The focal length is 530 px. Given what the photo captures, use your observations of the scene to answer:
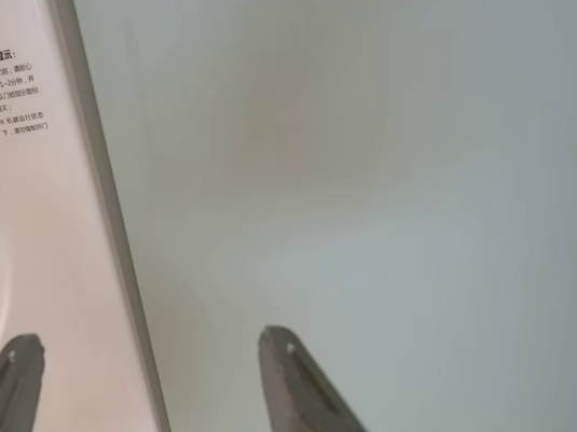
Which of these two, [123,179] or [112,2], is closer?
[112,2]

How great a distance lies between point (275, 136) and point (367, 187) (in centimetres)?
6.4

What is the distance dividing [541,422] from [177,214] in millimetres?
328

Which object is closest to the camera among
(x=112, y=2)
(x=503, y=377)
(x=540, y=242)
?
(x=112, y=2)

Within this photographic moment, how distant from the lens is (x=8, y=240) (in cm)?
32.8

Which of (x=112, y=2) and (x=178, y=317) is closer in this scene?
(x=112, y=2)

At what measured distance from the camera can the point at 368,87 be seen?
1.017 feet

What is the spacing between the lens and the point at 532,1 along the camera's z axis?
0.985ft

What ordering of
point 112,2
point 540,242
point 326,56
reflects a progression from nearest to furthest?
1. point 112,2
2. point 326,56
3. point 540,242

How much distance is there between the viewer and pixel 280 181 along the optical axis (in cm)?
32.9

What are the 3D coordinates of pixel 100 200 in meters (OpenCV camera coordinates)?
(-0.118, -0.010, 0.324)

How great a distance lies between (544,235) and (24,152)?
322 mm

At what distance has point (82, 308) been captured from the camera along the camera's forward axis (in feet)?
1.179

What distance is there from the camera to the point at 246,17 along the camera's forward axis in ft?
0.939

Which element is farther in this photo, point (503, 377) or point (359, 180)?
point (503, 377)

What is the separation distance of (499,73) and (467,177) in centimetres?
5.8

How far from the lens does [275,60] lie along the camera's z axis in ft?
0.977

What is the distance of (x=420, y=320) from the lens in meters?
0.386

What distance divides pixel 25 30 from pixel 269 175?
6.32 inches

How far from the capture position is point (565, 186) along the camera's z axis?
349 millimetres

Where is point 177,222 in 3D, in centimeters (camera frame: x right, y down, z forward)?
(-7.0, 0.4, 33.5)

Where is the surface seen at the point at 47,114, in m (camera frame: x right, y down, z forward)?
(-0.139, -0.061, 0.294)

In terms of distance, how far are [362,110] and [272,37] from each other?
0.211 feet
